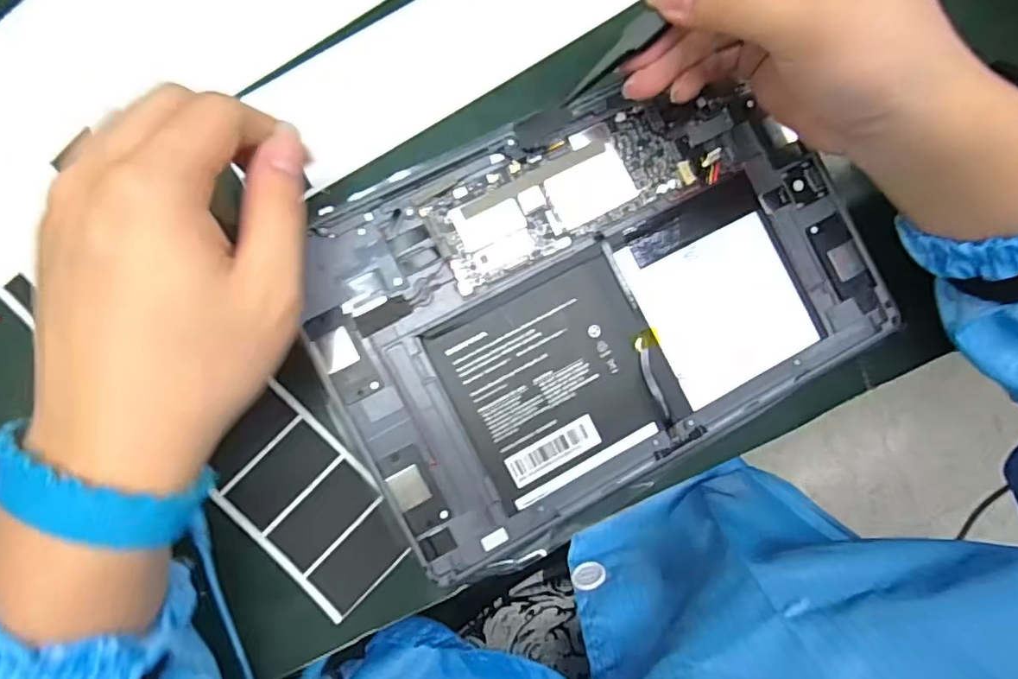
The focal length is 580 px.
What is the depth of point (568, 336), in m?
0.261
